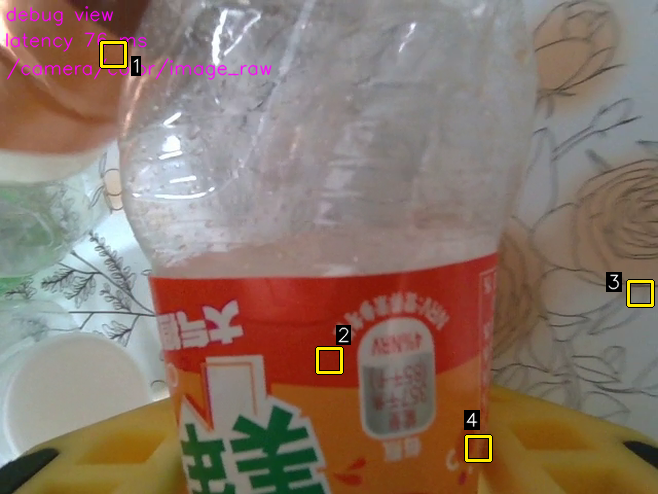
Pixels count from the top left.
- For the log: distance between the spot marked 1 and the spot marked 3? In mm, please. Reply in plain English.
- A string stretched from the spot marked 1 to the spot marked 3 would measure 119 millimeters.
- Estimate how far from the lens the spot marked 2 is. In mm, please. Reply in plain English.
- By my estimate, the spot marked 2 is 52 millimeters from the camera.
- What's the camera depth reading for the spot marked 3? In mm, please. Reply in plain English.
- The spot marked 3 appears at a camera distance of 82 millimeters.
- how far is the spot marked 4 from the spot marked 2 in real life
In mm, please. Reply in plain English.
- The segment joining the spot marked 2 and the spot marked 4 has a length of 30 millimeters.
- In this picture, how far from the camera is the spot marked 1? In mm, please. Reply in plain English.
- In this image, the depth of the spot marked 1 is roughly 81 millimeters.
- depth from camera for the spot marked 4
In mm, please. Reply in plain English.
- Relative to the camera, the spot marked 4 sits at a depth of 62 millimeters.
